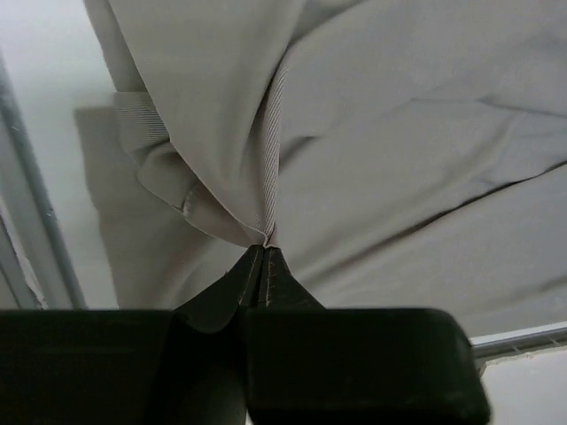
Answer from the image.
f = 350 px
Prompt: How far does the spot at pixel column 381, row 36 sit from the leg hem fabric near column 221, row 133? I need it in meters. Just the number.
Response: 0.094

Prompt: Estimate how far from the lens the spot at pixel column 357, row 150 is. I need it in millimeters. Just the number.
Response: 209

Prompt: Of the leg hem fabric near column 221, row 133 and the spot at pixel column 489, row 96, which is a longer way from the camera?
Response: spot at pixel column 489, row 96

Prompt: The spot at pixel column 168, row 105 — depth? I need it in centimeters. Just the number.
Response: 16.4

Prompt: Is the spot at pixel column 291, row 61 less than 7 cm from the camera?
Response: no

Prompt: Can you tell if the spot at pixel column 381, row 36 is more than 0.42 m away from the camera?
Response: no

